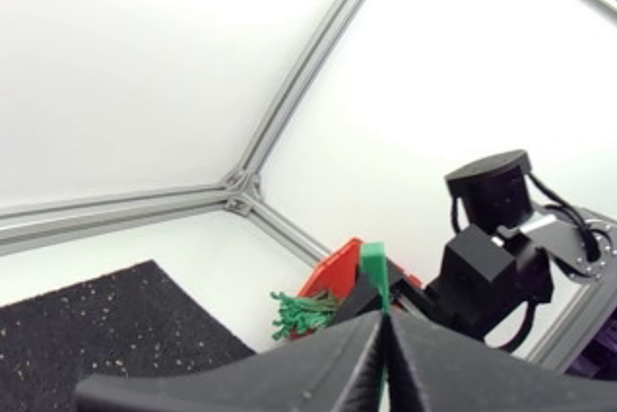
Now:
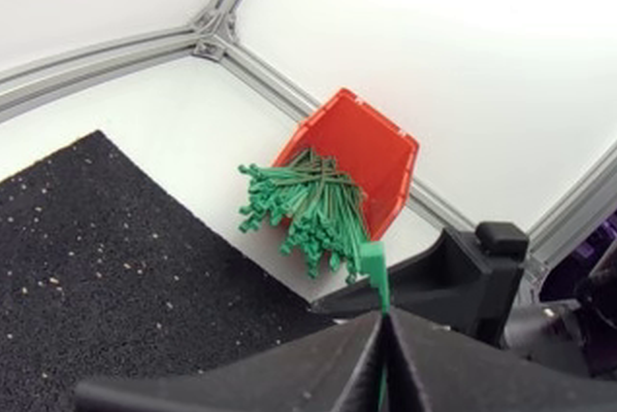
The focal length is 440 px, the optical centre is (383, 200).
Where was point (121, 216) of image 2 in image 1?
[173, 326]
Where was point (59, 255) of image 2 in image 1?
[123, 346]
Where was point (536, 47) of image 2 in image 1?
hidden
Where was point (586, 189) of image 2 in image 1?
[576, 305]
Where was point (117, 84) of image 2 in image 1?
[163, 226]
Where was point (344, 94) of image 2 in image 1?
[355, 242]
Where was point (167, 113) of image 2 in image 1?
[206, 254]
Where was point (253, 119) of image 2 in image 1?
[277, 264]
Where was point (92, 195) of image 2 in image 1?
[149, 307]
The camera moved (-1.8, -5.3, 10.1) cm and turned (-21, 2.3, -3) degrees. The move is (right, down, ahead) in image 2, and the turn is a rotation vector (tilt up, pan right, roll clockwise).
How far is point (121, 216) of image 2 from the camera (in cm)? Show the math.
Same point in image 1: (173, 326)
Lens distortion: too large to triangulate
Depth by eye ≈ 36.2 cm
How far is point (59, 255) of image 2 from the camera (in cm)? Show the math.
Same point in image 1: (123, 346)
Lens distortion: too large to triangulate
Depth by eye ≈ 29.0 cm
